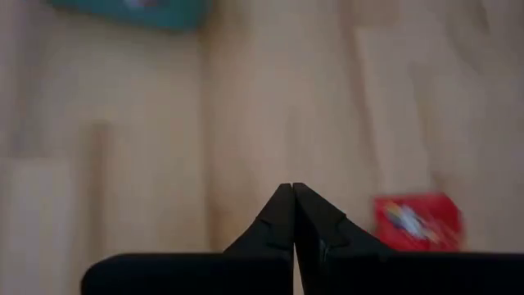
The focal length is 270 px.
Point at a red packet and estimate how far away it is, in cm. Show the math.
Position in the image: (417, 217)
Opposite edges: (376, 222), (461, 222)
Size in the image = 461 - 376 = 85 px
Physical size ~ 6.7 cm
Depth = focal length * physical size / size in the image = 270 * 6.7 / 85 = 21.3 cm
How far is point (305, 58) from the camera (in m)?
0.23
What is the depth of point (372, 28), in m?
0.24
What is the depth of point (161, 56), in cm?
21.3
